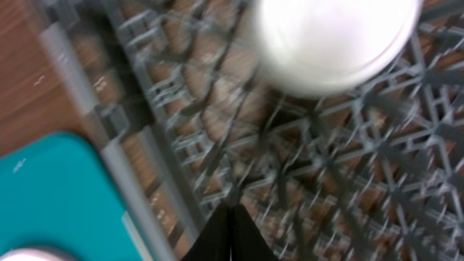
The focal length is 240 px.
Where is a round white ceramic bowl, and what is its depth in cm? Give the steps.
Position in the image: (329, 40)
Edge pixels: (257, 48), (402, 48)
Size in the image = 402 − 257 = 145 px
Actual size ≈ 9.0 cm
Depth = focal length × actual size ÷ size in the image = 240 × 9.0 ÷ 145 = 14.9 cm
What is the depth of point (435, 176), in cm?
23.3
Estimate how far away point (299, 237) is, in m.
0.27
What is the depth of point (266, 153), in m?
0.26
